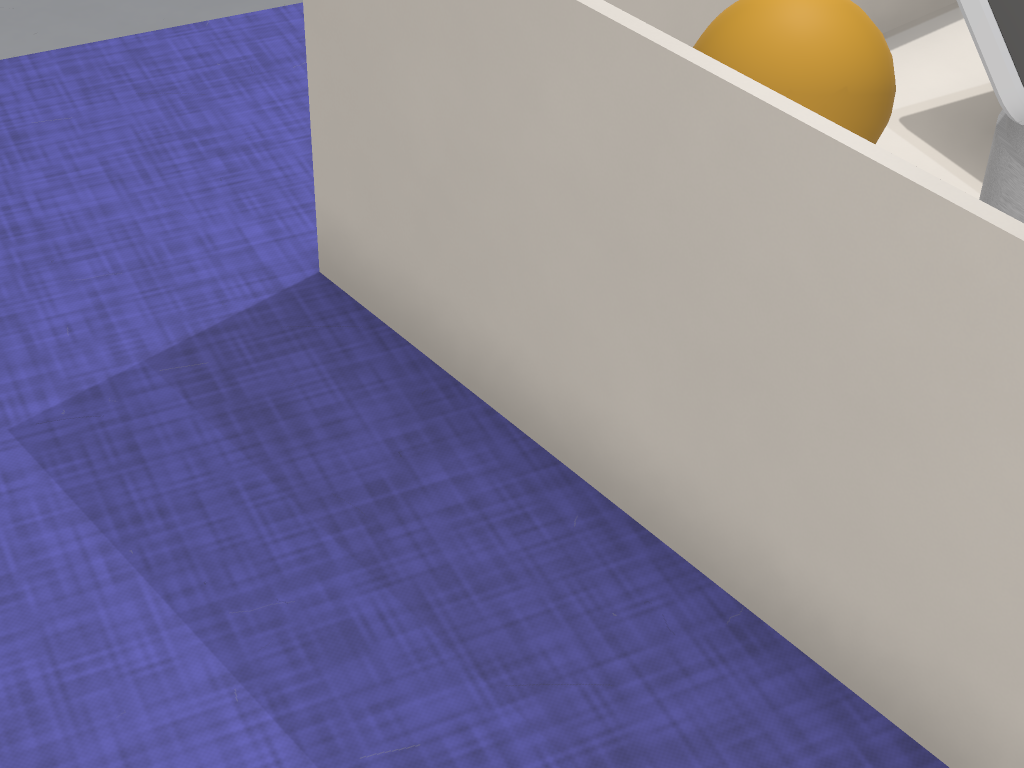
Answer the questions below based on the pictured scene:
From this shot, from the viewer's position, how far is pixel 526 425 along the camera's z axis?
58.9 centimetres

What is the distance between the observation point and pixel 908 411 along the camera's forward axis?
0.44 m

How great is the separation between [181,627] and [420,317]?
156mm

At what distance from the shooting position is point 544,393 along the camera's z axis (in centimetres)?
57.1

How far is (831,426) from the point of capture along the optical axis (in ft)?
1.52

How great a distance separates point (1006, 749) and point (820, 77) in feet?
0.85

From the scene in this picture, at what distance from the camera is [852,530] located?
474mm

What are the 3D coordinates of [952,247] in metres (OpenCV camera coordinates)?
(0.105, -0.032, 0.403)

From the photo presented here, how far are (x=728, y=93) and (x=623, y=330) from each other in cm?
10.1

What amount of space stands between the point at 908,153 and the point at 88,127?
0.36 metres

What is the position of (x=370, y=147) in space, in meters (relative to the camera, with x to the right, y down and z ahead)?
(-0.050, -0.083, 0.597)

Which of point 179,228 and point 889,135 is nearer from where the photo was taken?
point 179,228

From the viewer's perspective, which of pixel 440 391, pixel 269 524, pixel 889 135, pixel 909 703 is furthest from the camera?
pixel 889 135

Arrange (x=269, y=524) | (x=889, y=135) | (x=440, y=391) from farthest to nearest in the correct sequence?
(x=889, y=135)
(x=440, y=391)
(x=269, y=524)

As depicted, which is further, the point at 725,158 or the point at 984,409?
the point at 725,158

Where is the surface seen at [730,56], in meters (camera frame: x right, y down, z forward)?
(0.080, -0.120, 0.620)

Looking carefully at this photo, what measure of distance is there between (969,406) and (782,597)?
11.4 centimetres

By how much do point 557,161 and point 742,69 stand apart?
0.13 meters

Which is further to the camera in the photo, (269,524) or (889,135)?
(889,135)

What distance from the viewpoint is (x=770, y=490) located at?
0.49 m

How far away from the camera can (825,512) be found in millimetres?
480

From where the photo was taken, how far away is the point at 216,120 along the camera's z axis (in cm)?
75.5

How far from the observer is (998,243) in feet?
1.28
